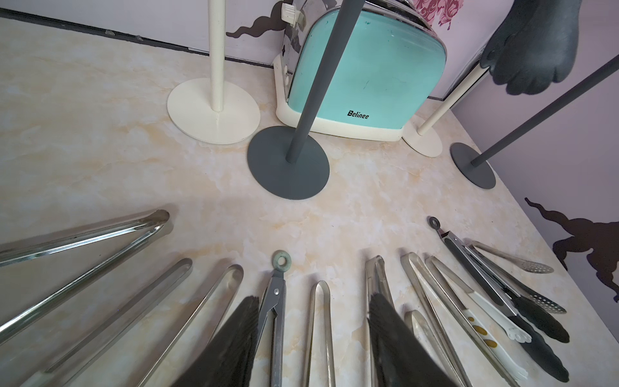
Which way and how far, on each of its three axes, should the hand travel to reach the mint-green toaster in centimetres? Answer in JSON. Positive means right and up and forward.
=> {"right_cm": 12.0, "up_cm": 9.5, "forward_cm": 30.0}
